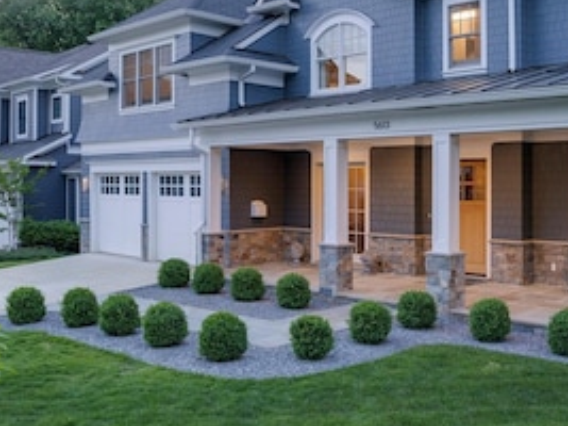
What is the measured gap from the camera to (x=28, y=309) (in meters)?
11.8

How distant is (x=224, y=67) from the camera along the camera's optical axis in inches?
618

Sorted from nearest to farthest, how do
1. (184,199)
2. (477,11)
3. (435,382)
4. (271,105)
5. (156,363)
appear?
1. (435,382)
2. (156,363)
3. (477,11)
4. (271,105)
5. (184,199)

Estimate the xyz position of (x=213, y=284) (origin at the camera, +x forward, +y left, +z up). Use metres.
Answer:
(13.93, 1.32, -1.33)

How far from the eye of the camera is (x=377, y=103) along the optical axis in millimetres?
11670

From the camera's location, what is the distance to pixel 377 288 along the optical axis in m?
13.5

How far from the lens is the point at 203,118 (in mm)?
15106

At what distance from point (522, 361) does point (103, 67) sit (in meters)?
17.7

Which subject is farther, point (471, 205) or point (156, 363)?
point (471, 205)

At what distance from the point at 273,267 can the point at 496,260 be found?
206 inches

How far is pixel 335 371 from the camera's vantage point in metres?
8.34

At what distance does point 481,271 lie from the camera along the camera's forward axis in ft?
46.9

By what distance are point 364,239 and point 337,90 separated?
3462mm

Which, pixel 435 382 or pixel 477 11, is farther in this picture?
pixel 477 11

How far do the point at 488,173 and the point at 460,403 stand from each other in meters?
7.54

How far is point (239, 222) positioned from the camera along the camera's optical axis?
16372 millimetres

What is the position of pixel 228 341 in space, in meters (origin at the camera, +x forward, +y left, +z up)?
(8.90, 0.66, -1.54)

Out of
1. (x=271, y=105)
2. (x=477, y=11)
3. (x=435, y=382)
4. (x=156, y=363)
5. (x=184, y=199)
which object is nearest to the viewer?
(x=435, y=382)

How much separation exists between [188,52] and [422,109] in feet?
25.9

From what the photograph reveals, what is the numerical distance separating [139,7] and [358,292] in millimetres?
31022

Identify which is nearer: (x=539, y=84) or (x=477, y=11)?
(x=539, y=84)

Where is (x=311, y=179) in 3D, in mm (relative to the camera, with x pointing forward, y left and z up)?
(16908, -678, 808)

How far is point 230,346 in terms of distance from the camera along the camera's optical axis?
892 cm
